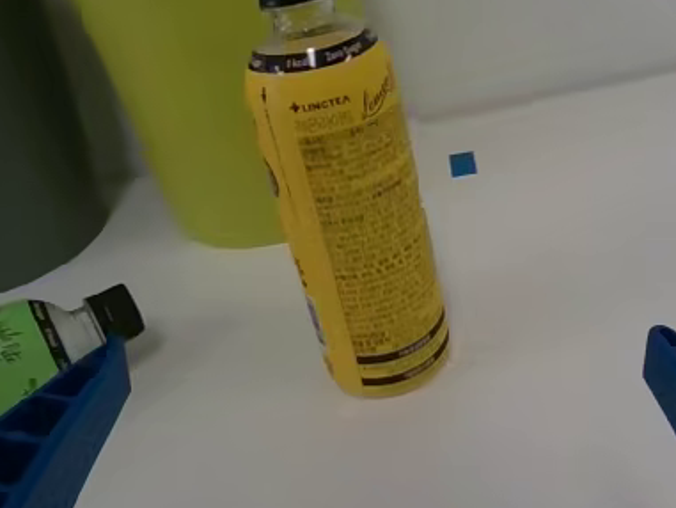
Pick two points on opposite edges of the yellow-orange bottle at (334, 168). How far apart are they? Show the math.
Real span ≈ 5.9 cm
Edge pixels: (272, 184), (410, 150)
Apparent span = √((410 − 272)² + (184 − 150)²) = 142 px
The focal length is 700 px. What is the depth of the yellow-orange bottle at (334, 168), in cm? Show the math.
Distance = focal length × real span ÷ apparent span = 700 × 5.9 ÷ 142 = 29.1 cm
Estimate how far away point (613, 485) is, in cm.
26.5
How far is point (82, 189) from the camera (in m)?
0.53
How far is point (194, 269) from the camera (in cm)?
47.1
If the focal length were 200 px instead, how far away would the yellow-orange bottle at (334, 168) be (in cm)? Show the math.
Distance = focal length × real span ÷ apparent span = 200 × 5.9 ÷ 142 = 8.3 cm
